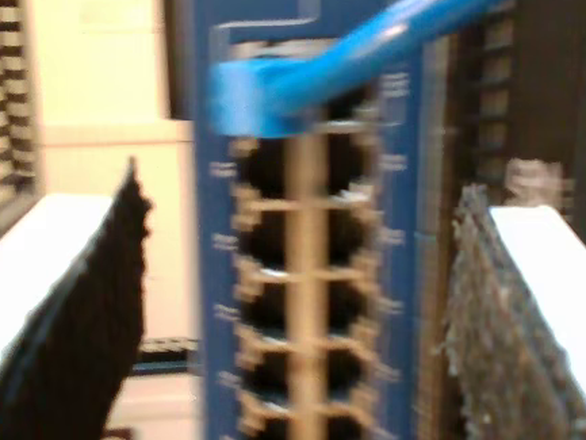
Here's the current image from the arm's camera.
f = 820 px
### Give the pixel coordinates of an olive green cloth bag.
Olive green cloth bag not visible

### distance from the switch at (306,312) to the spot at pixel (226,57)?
5.0 centimeters

